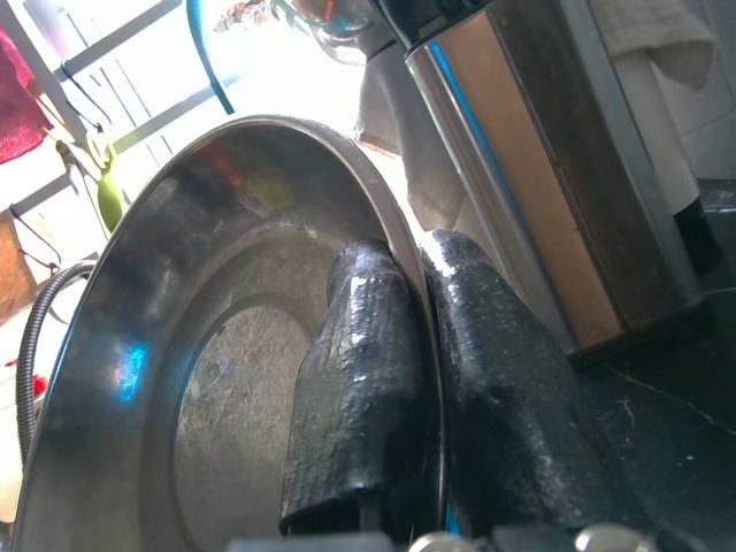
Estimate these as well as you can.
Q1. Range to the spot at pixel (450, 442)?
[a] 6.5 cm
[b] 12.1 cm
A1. a

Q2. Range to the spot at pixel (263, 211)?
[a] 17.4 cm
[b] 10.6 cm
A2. a

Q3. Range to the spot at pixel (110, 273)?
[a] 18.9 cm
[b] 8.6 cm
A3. a

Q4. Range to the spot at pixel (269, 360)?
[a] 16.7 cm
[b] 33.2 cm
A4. a

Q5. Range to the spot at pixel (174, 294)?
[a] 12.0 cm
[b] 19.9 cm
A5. b

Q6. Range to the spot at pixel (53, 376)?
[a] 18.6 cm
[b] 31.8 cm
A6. a

